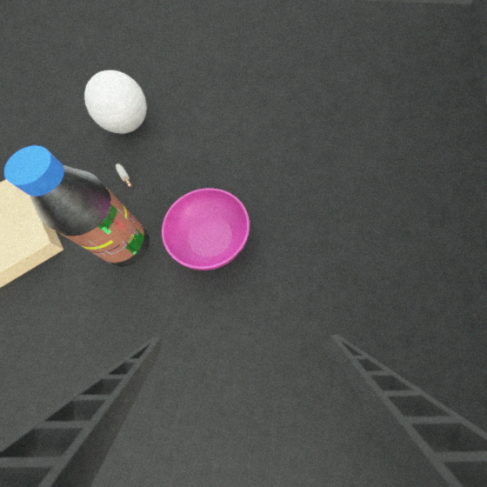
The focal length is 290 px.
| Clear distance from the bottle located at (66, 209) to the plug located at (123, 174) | 4.3 centimeters |
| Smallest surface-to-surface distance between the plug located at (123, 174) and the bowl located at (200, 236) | 7.5 centimeters |
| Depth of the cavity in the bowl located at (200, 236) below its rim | 2.4 centimeters |
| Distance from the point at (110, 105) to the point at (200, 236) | 17.4 centimeters |
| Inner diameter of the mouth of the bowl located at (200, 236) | 8.1 centimeters |
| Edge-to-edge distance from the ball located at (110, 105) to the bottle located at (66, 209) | 10.9 centimeters |
